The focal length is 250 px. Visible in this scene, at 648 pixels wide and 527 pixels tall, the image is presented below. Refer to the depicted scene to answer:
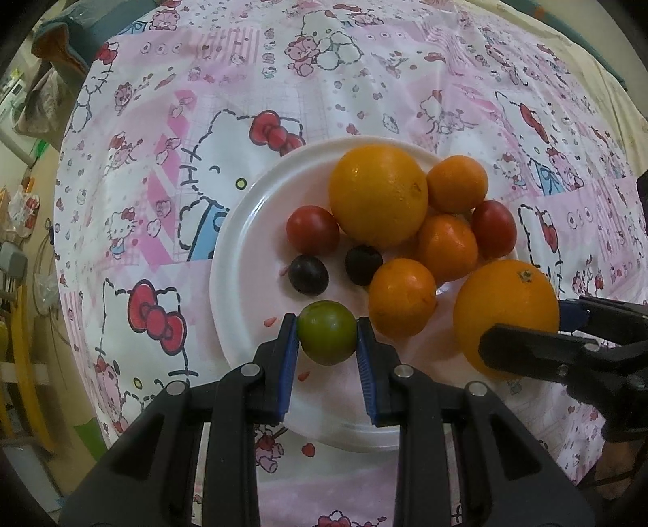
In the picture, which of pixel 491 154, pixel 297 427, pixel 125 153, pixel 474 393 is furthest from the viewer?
pixel 491 154

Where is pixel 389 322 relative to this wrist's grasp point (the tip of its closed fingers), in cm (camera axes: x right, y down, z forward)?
(3.2, -0.3, -0.9)

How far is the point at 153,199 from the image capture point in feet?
0.461

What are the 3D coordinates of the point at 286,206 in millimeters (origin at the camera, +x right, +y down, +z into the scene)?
(-25, -34, 154)

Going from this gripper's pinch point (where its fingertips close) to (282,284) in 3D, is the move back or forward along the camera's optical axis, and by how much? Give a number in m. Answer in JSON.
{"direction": "forward", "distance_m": 0.019}

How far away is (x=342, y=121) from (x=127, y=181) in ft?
0.584

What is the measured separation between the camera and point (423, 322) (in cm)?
12.2

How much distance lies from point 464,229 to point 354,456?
0.156 metres

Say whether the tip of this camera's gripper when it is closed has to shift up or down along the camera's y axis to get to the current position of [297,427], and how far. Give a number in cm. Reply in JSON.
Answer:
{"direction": "down", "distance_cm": 4.7}

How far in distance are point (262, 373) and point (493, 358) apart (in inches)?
3.51

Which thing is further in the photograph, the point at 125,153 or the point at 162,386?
the point at 125,153

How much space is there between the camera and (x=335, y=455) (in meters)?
0.120

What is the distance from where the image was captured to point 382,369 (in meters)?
0.079

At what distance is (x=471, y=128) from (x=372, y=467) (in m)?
0.292

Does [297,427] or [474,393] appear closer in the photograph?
[474,393]

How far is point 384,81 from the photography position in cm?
18.6

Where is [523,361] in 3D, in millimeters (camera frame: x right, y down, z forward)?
(76, 39, 67)

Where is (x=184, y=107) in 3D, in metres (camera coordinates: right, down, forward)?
(-0.125, -0.135, 0.164)

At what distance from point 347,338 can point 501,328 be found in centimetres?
6.7

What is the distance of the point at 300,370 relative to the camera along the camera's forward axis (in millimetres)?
130

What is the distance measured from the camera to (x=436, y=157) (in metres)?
0.156

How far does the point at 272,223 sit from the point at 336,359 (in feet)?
0.291

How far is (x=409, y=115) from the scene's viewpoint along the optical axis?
18.6 cm

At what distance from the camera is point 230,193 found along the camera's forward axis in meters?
0.159

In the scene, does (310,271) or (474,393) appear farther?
(310,271)

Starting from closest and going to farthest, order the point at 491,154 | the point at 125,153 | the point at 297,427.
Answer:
the point at 297,427
the point at 125,153
the point at 491,154

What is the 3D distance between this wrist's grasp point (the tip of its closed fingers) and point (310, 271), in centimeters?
3.1
